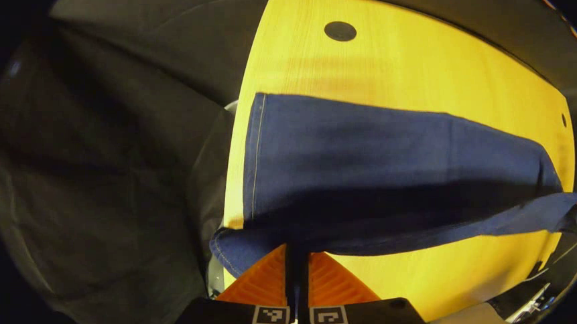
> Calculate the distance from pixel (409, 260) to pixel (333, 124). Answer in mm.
256
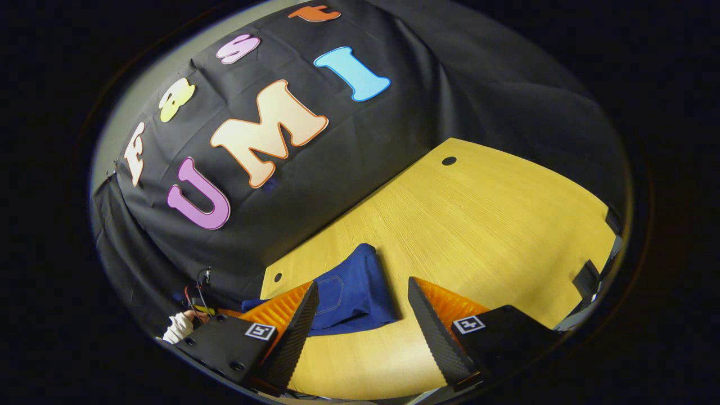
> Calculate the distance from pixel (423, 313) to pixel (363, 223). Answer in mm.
543
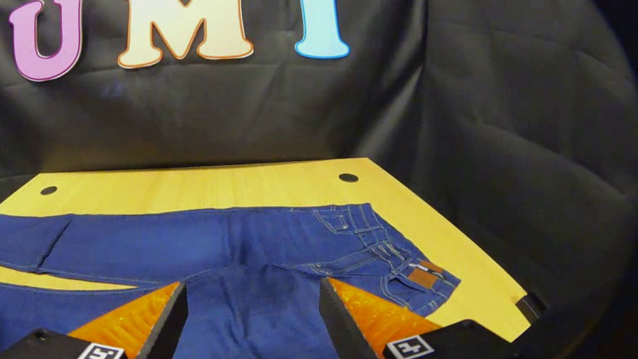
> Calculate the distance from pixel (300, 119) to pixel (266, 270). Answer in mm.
466
